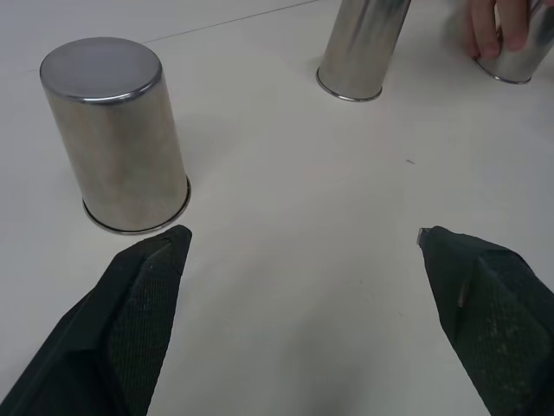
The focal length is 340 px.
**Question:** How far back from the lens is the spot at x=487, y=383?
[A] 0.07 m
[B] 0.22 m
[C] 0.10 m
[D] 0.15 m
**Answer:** [A]

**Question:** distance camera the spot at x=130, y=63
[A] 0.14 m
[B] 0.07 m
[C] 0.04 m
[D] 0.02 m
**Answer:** [A]

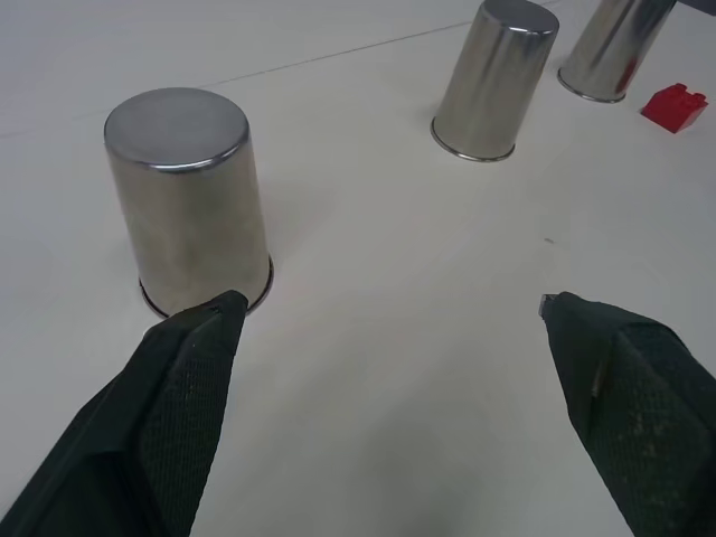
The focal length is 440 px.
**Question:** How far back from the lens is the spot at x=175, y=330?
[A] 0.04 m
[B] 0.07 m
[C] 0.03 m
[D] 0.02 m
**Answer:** [B]

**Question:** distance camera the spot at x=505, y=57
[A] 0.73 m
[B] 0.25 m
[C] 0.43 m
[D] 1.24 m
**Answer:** [B]

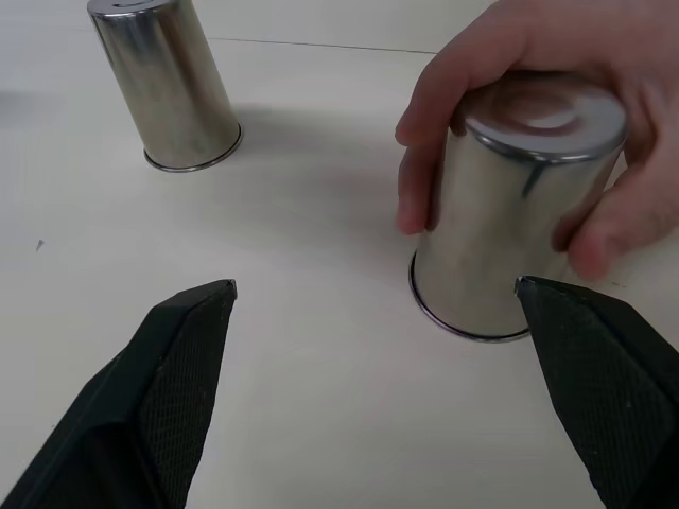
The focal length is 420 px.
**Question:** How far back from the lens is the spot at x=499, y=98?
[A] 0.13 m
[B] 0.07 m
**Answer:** [A]

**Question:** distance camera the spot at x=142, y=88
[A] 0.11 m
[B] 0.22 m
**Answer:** [B]

